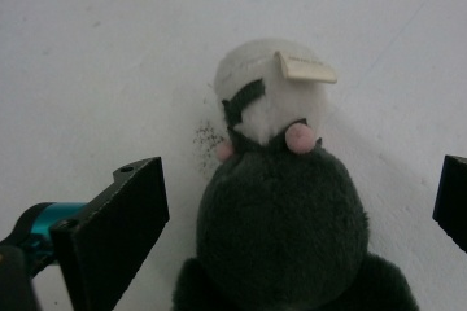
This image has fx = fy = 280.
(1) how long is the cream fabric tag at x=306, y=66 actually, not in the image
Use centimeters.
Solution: 2.0 cm.
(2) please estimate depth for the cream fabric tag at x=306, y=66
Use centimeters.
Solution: 9.3 cm.
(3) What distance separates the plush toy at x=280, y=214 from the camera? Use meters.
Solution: 0.085 m.
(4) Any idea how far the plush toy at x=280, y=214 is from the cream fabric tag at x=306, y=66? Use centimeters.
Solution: 4.9 cm.
